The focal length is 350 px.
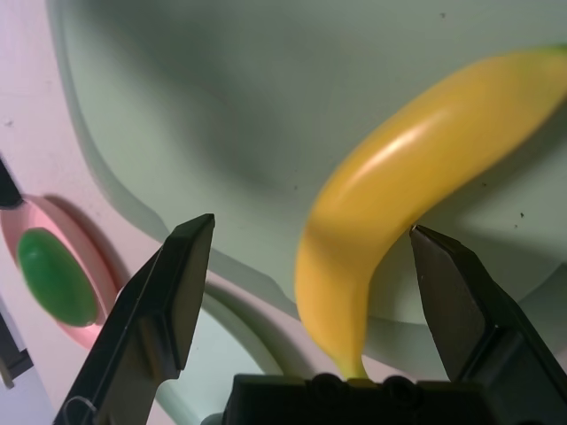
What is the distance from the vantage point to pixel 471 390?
0.06m

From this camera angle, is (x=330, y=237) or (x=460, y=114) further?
(x=330, y=237)

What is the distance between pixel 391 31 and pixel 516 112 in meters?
0.05

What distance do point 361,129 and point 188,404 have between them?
1.053 feet

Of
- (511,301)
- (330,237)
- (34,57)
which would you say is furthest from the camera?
(34,57)

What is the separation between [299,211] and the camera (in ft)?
0.57

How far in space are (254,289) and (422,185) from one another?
0.14 m

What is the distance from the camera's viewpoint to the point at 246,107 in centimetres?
16.8

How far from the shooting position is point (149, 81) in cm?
20.3

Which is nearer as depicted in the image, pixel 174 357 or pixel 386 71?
pixel 174 357

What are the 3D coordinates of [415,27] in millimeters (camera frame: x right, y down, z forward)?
(43, -61, 113)

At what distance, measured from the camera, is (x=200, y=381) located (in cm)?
31.2

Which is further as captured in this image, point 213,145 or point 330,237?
point 213,145

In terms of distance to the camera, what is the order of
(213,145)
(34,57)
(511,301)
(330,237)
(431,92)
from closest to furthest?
(511,301), (431,92), (330,237), (213,145), (34,57)

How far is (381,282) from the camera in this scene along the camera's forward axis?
0.524ft

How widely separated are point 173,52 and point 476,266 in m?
0.17

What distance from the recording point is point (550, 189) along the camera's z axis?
0.11 meters

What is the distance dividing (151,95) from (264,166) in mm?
88

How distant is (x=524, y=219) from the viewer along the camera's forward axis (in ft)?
0.38

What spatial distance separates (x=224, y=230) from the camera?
0.21 metres

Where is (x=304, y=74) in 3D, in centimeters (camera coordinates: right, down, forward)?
(0.9, -5.7, 14.3)

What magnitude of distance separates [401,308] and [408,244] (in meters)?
0.03

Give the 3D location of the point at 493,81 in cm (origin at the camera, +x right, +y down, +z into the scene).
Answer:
(5.4, -3.4, 8.9)
